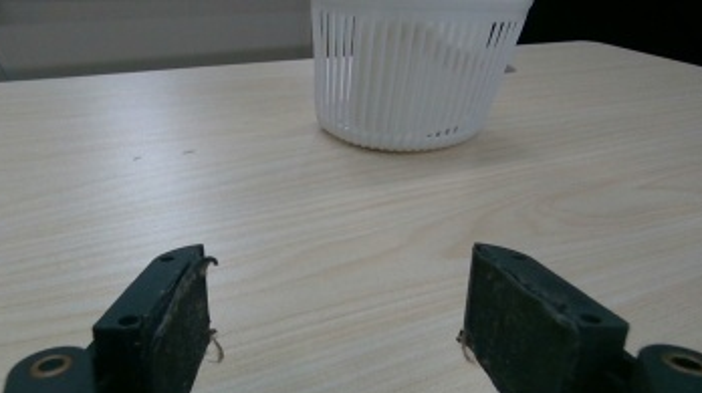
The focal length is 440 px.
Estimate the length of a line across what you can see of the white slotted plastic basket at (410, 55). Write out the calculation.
Real size ~ 12.1 cm
Edges: (315, 75), (501, 75)
Size in the image = 501 - 315 = 186 px
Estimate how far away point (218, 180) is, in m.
0.261
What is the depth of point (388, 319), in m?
0.175
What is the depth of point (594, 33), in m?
1.220
